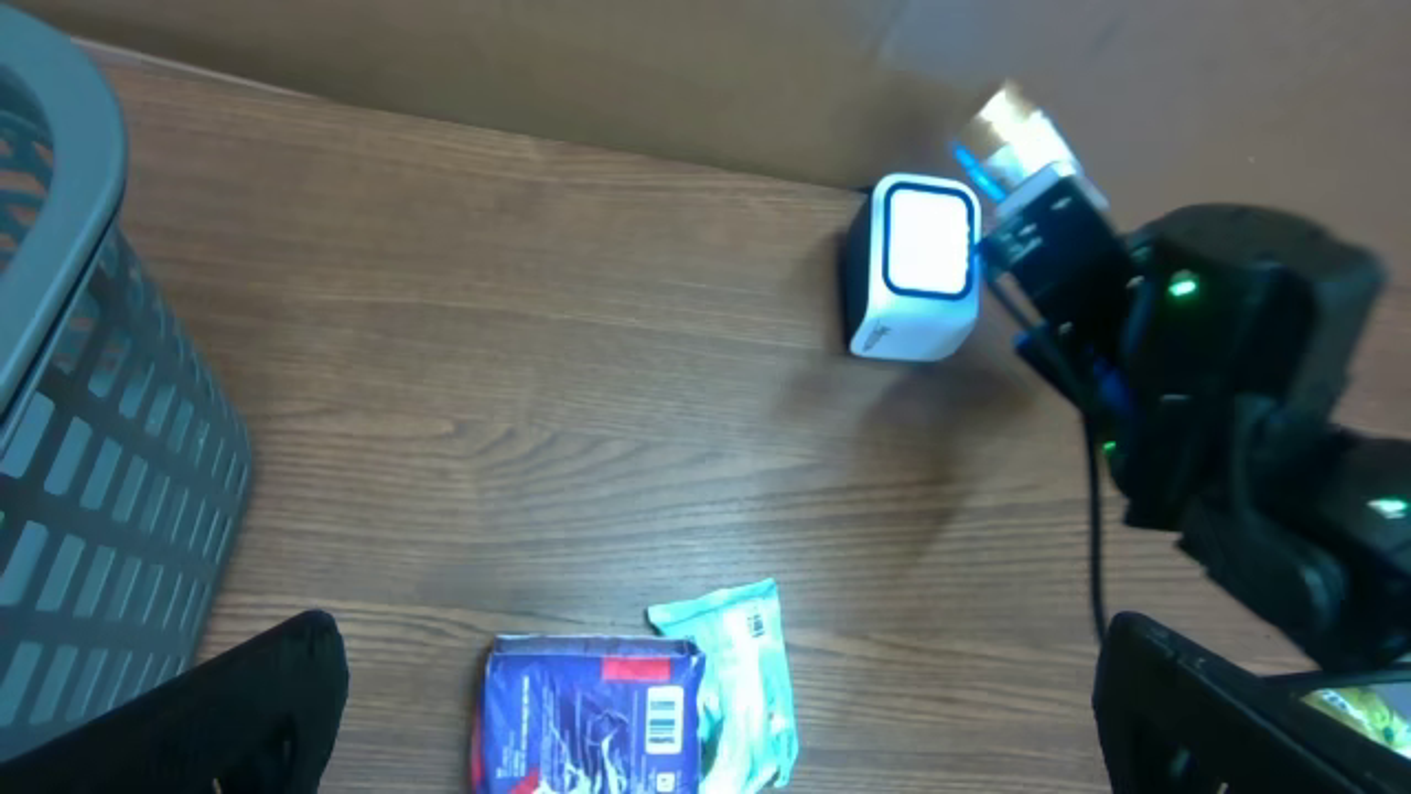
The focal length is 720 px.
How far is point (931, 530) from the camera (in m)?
0.530
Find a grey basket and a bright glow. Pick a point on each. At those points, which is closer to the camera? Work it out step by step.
Grey basket: pixel (124, 440), depth ≈ 28.5 cm
Bright glow: pixel (929, 239), depth ≈ 53.1 cm
Comparison: 28.5 < 53.1
Answer: grey basket
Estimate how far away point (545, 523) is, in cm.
47.6
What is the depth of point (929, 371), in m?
0.582
